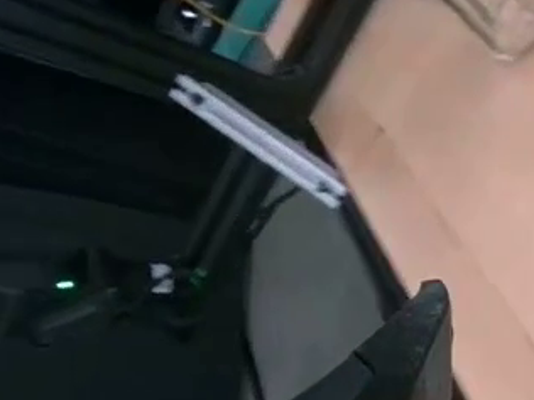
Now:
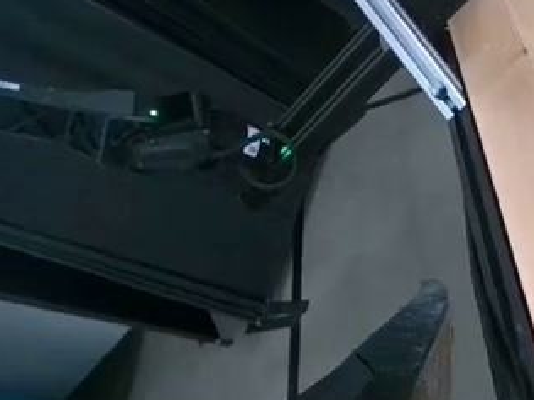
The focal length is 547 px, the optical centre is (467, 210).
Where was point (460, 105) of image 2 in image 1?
[341, 192]
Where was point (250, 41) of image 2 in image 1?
[138, 169]
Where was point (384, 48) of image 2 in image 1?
[260, 157]
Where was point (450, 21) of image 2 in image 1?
[311, 117]
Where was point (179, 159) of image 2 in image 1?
[91, 321]
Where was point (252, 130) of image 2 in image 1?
[160, 269]
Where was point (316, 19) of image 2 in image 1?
[200, 128]
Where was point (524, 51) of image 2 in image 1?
[381, 129]
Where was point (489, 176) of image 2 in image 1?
[382, 249]
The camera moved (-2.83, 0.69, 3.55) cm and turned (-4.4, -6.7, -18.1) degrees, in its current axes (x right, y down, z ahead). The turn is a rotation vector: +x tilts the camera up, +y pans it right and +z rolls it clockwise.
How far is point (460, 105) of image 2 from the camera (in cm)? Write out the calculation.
Match in image 1: (341, 192)
Lens distortion: small
Corrected for the turn = (341, 192) rotated by (4.4, 6.7, 18.1) degrees = (423, 123)
Parallax in x = 423 - 460 = -37 px
Pixels from centre = 423 - 467 = -44 px
Depth = (focal length × move right - pixels from centre × move ahead) / parallax = (547 × (-2.83) - (-44) × 3.55) / (-37) = (-1548.01 - (-156.2)) / (-37) = -1391.81 / (-37) = 37.6 cm
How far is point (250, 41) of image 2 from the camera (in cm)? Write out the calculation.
Match in image 1: (138, 169)
Lens distortion: small
Corrected for the turn = (138, 169) rotated by (4.4, 6.7, 18.1) degrees = (248, 44)
Parallax in y = 44 - 41 = 3 px, too small to triangulate
Estimated depth ≈ 235.7 cm
